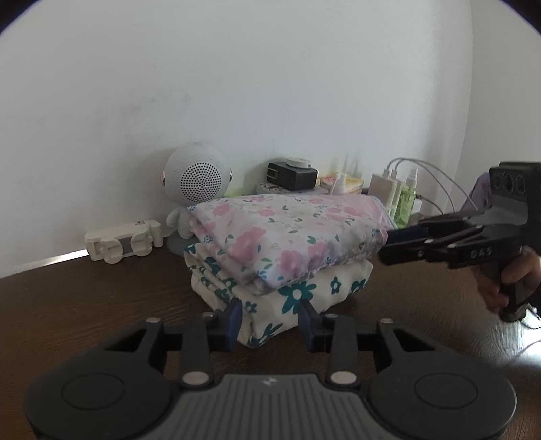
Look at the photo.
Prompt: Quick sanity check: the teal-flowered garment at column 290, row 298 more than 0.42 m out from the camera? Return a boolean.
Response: false

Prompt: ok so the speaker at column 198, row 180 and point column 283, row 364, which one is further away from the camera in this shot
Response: the speaker at column 198, row 180

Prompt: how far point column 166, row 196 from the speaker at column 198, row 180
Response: 0.085 m

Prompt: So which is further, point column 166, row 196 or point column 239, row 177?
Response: point column 239, row 177

